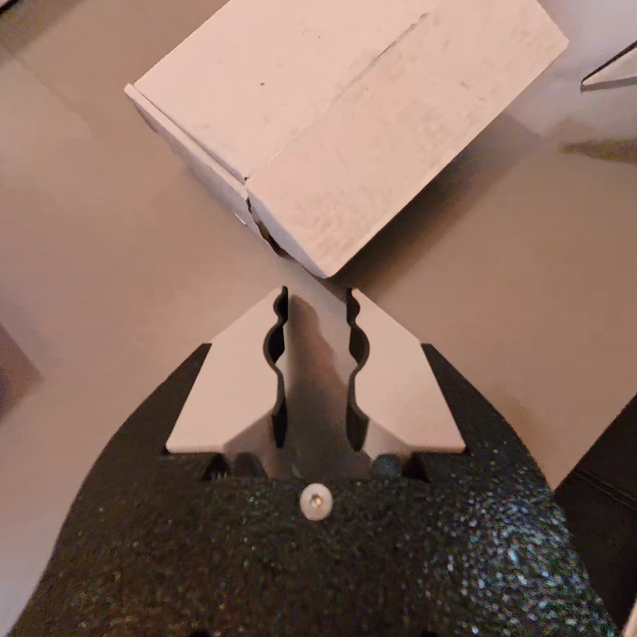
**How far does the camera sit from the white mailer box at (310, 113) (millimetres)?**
about 113 mm

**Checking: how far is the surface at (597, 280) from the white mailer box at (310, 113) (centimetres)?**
about 16.8 cm

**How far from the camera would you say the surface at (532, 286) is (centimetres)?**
about 14.6 cm

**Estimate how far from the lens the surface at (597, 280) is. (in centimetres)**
about 14.2 cm

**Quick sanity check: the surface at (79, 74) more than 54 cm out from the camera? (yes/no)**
no

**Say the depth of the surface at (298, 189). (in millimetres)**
about 109 mm

